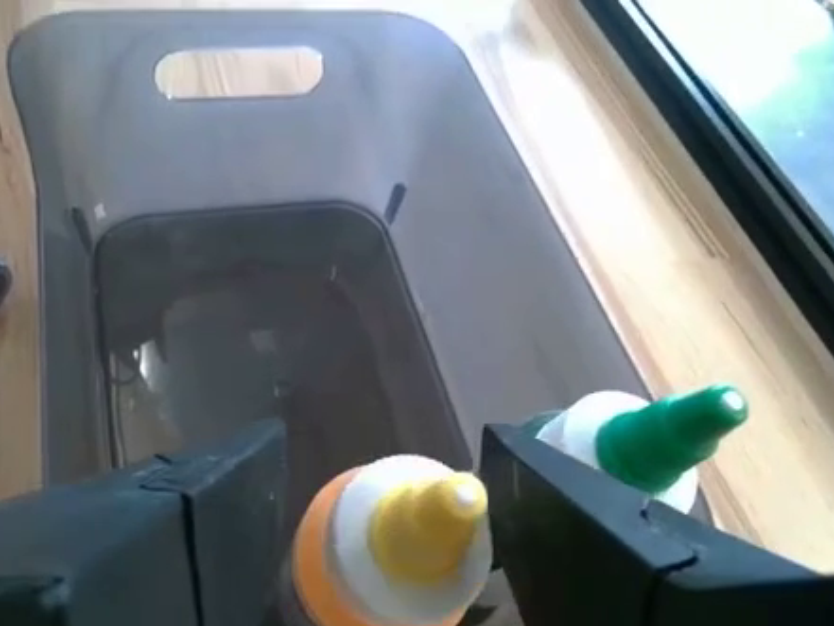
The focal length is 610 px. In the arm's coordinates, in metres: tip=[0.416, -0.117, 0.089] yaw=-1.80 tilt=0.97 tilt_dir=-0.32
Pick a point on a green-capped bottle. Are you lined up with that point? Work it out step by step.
Green-capped bottle: at (655, 445)
Where the gripper would land if lowered straight down: (389, 449)
Gap right in the picture ≈ 0.042 m
Gap up in the picture ≈ -0.004 m
Picture right, in the arm's axes = (cos(yaw), sin(yaw)) = (cos(-1.80), sin(-1.80)) = (-0.227, -0.974)
Picture up, in the arm's axes = (-sin(yaw), cos(yaw)) = (0.974, -0.227)
Move = gap right · picture right + gap up · picture up = 0.042 · (-0.227, -0.974) + (-0.004) · (0.974, -0.227) = (-0.013, -0.040) m
Target = tip + move = (0.416, -0.117) + (-0.013, -0.040) = (0.403, -0.157) m
Distance to move = √((-0.013)² + (-0.040)²) = 0.042 m
Lined up (within 0.02 m)? 0.042 ≥ 0.02, so no
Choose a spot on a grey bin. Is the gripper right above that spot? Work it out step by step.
Grey bin: at (246, 246)
Where the gripper would land if lowered straight down: (389, 449)
Gap right in the picture ≈ -0.034 m
Gap up in the picture ≈ 0.124 m
Picture right, in the arm's axes = (cos(yaw), sin(yaw)) = (cos(-1.80), sin(-1.80)) = (-0.227, -0.974)
Picture up, in the arm's axes = (-sin(yaw), cos(yaw)) = (0.974, -0.227)
Move = gap right · picture right + gap up · picture up = -0.034 · (-0.227, -0.974) + 0.124 · (0.974, -0.227) = (0.128, 0.005) m
Target = tip + move = (0.416, -0.117) + (0.128, 0.005) = (0.544, -0.112) m
Distance to move = √(0.128² + 0.005²) = 0.128 m
Lined up (within 0.02 m)? 0.128 ≥ 0.02, so no
